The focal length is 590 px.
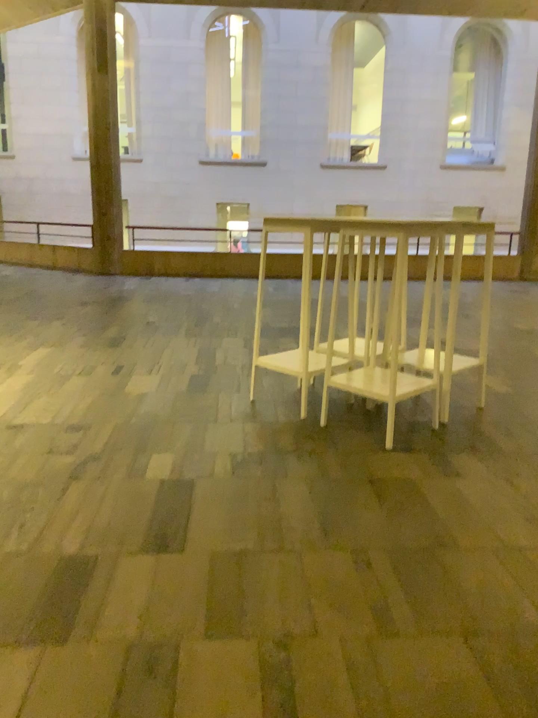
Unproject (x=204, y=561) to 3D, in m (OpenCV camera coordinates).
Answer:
(-0.22, 0.72, 2.05)

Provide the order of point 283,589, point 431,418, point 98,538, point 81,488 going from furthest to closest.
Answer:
point 431,418 → point 81,488 → point 98,538 → point 283,589

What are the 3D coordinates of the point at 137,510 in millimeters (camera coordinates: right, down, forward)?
(-523, 637, 2377)

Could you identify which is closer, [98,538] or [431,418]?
[98,538]

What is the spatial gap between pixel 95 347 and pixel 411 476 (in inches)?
122

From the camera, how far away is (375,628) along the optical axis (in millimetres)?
1734

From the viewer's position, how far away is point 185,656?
1612 millimetres

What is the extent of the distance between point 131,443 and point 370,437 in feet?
4.15

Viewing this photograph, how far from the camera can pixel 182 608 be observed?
70.9 inches

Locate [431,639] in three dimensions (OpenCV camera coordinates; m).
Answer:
(0.47, 0.82, 1.70)

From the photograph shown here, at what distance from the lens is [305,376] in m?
3.73

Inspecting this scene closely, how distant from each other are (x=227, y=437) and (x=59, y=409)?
3.58ft

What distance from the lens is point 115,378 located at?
4.13 metres

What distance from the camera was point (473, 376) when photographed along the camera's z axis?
4301mm

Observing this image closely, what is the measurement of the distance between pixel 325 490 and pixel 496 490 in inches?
29.2

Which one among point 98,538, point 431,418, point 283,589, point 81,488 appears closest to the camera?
point 283,589

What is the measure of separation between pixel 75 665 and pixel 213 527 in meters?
0.76

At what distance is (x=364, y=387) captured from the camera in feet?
11.5

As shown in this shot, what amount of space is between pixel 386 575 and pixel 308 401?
6.11 feet

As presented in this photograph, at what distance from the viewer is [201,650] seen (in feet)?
5.36

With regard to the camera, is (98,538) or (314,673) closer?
(314,673)

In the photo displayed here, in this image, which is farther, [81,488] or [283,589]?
[81,488]

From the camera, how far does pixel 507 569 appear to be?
2.02m
